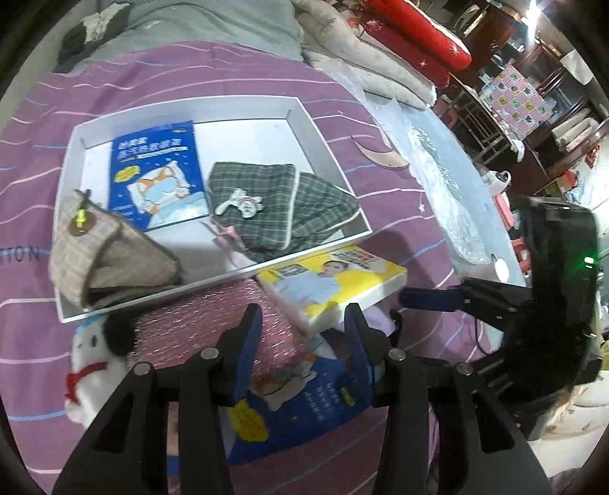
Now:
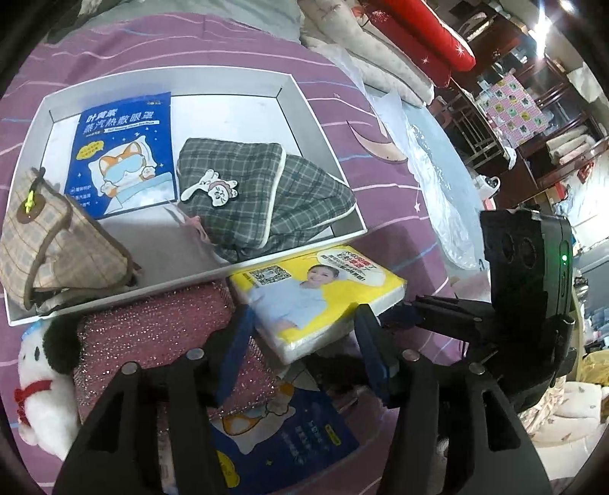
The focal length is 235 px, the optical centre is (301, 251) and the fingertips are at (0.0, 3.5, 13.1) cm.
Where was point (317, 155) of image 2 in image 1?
[325, 169]
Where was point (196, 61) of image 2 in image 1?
[212, 91]
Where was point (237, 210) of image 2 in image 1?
[264, 220]
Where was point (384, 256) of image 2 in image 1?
[389, 252]
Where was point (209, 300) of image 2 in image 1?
[243, 292]
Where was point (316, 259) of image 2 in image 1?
[329, 257]
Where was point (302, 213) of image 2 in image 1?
[315, 219]
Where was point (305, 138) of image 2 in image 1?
[314, 155]
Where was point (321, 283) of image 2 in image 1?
[334, 273]
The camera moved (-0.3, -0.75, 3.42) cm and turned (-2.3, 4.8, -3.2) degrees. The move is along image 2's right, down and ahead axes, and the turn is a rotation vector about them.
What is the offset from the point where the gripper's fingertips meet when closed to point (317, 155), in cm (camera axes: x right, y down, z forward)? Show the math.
Same point in image 1: (325, 169)
Lens distortion: small
With the camera's turn undone = (325, 169) rotated by (2.3, -4.8, 3.2) degrees = (310, 160)
Disparity in x = 310 - 317 = -7 px, too small to triangulate
Depth ≈ 19.9 cm
Right of the camera ≈ 1.4 cm
Down from the camera ≈ -8.6 cm
Offset = (right, down, depth) - fingertips = (1.4, -8.6, 19.9) - (0.0, 3.5, 13.1) = (1.4, -12.1, 6.8) cm
Between the fingers? no
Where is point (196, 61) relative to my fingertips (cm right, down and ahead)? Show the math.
Same point in image 1: (212, 91)
Lens distortion: too large to triangulate
Depth ≈ 16.5 cm
Right of the camera ≈ -10.9 cm
Down from the camera ≈ -19.6 cm
Offset = (right, down, depth) - fingertips = (-10.9, -19.6, 16.5) - (0.0, 3.5, 13.1) = (-10.9, -23.1, 3.4) cm
Between the fingers? no
